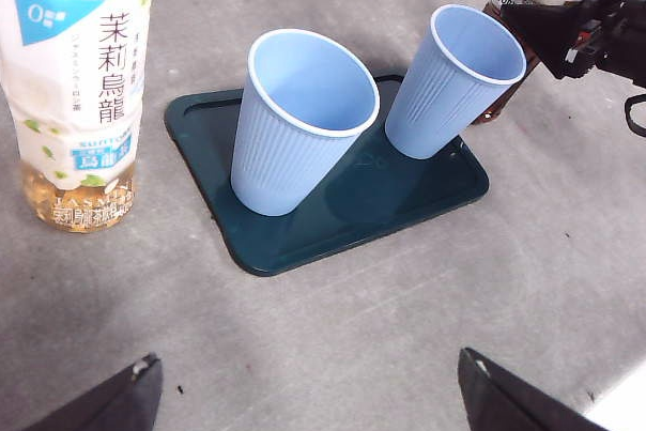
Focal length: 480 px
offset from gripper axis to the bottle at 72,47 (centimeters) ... 9.4 to the left, then 7.8 up
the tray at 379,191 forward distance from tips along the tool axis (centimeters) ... 29.7
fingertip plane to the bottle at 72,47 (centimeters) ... 10.0
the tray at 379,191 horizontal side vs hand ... right
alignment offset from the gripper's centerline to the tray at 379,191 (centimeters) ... 5.6 to the right, then 2.7 down
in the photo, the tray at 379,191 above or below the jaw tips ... above
